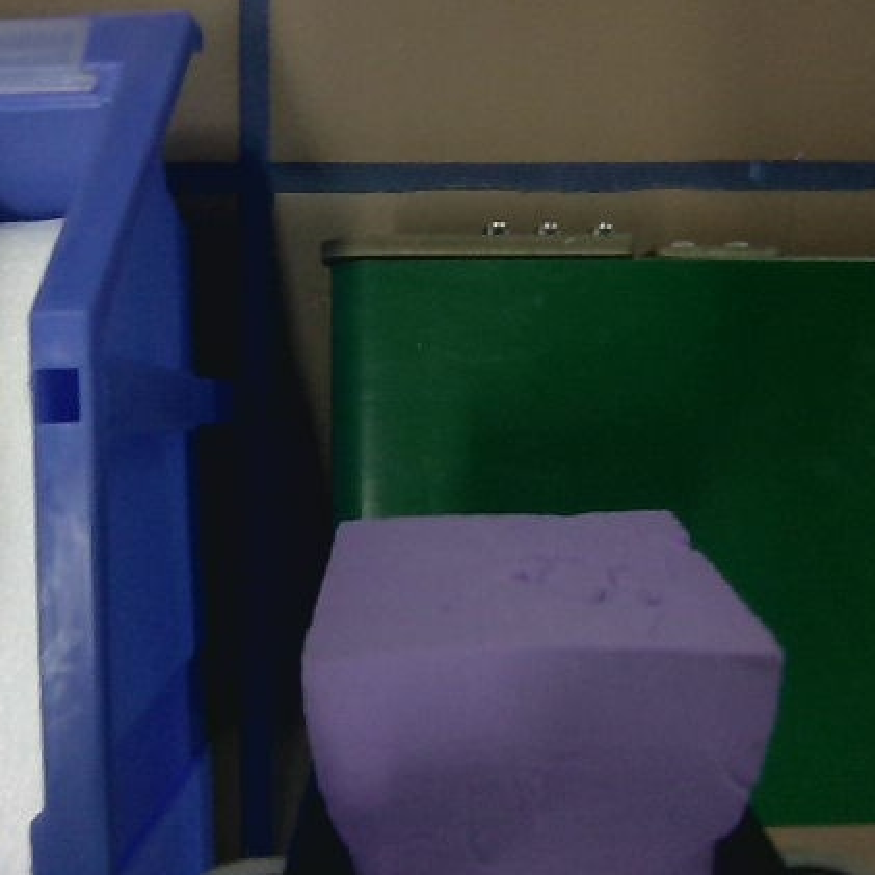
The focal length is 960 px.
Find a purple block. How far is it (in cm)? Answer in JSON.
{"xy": [541, 693], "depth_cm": 12.2}
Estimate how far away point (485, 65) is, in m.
0.32
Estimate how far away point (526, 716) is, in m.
0.12
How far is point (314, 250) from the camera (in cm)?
31.7
